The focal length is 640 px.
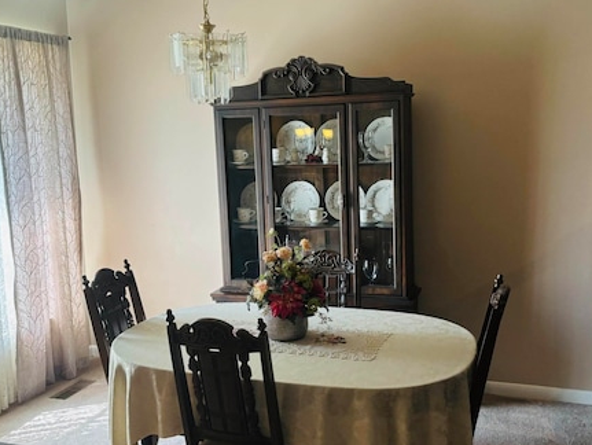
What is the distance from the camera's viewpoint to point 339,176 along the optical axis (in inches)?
144

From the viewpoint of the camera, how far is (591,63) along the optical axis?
3.45 meters

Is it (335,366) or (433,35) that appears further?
(433,35)

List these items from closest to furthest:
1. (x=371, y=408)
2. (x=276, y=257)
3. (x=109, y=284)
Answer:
(x=371, y=408)
(x=276, y=257)
(x=109, y=284)

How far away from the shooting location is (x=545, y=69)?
3.52m

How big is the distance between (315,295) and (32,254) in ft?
7.32

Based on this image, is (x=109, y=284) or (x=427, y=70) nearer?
(x=109, y=284)

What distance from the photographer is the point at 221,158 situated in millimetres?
3806

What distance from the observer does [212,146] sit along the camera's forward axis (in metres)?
4.19

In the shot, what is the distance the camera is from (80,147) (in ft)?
14.8

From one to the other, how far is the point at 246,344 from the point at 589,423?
7.50 feet

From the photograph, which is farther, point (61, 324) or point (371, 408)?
point (61, 324)

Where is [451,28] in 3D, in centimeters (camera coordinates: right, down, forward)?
(88, -110, 364)

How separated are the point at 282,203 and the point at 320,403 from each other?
1.79m

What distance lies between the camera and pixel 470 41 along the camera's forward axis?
3.62 meters

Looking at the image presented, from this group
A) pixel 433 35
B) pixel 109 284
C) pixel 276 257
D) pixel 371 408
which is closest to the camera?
pixel 371 408

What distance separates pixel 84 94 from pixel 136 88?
42cm

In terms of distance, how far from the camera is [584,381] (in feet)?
12.2

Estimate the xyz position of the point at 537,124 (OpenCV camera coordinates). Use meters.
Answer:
(1.33, -0.54, 3.57)

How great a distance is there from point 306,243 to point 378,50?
1.69 m

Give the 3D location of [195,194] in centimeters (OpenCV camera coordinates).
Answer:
(-67, -19, 428)

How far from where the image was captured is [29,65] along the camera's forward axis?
3.95m

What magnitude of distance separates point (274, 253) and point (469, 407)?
3.03 feet
